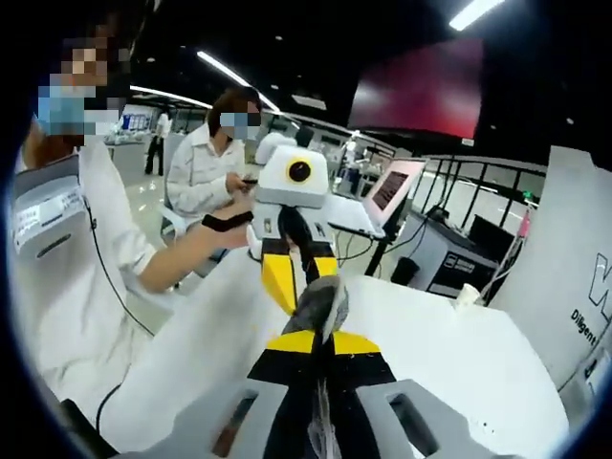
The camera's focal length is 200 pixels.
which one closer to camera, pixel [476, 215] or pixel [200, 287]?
pixel [200, 287]
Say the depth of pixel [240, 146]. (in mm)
approximately 877 millimetres
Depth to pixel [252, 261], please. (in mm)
approximately 470 millimetres
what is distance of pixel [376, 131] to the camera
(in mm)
approximately 607 millimetres
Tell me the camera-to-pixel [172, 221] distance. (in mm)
approximately 643 millimetres
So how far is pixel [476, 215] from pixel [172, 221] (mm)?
approximately 4280 millimetres
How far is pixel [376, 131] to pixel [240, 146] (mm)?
approximately 652 millimetres
